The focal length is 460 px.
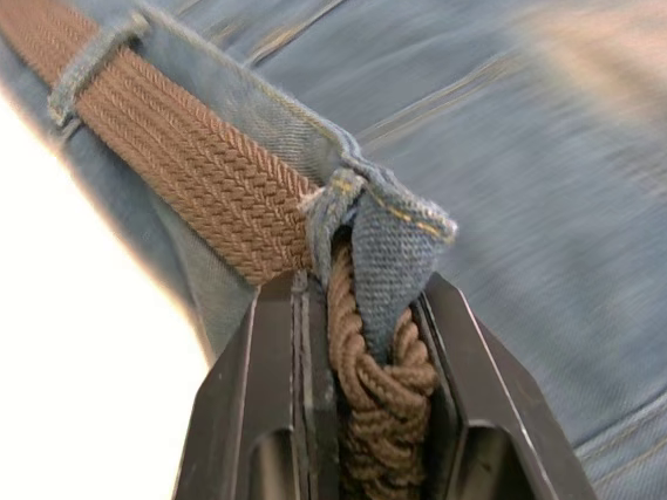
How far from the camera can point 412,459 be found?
6.3cm

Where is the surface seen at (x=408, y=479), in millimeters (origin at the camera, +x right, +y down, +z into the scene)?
(10, 32, 64)

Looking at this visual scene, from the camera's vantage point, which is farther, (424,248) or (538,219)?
(538,219)

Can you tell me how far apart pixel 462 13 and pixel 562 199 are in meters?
0.116

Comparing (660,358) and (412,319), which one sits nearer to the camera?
(412,319)

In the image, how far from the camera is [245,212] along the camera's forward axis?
105 millimetres

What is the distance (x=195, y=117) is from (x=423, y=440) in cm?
10.3

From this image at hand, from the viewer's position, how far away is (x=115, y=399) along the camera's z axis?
0.143m

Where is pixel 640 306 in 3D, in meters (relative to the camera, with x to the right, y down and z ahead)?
(0.088, 0.016, 0.134)

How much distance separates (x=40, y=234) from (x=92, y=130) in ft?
0.170

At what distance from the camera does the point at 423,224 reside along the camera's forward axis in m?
0.068

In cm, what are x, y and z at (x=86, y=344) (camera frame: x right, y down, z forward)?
(-8.5, 3.2, 15.4)

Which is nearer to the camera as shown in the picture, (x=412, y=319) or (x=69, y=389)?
(x=412, y=319)

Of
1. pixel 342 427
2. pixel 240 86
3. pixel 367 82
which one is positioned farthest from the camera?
pixel 367 82

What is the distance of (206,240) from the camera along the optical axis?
110mm

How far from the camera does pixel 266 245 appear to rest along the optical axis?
9.9 cm

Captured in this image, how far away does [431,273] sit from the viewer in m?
0.075

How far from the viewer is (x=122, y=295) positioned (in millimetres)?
162

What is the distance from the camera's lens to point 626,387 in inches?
4.84

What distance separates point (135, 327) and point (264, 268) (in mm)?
81

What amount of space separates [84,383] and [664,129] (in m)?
0.220

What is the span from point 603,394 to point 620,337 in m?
0.017

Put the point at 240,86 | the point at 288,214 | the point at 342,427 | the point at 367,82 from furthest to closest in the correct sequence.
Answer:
1. the point at 367,82
2. the point at 240,86
3. the point at 288,214
4. the point at 342,427
